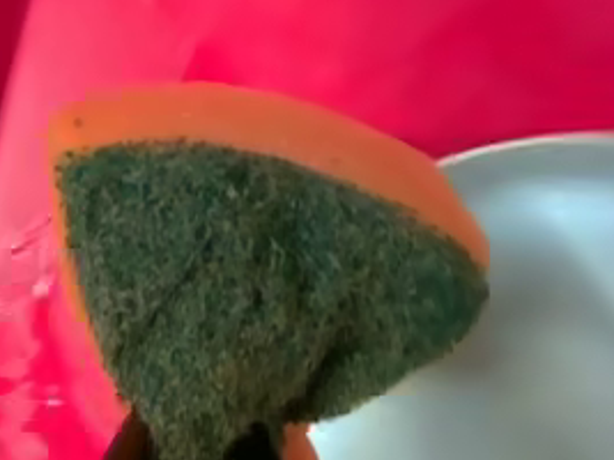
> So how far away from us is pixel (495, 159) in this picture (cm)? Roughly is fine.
19 centimetres.
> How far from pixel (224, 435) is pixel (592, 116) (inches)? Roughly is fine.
6 inches.
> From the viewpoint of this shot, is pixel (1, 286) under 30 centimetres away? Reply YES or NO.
YES.
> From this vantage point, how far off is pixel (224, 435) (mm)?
81 millimetres.
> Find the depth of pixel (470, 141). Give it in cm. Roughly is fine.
20 centimetres.
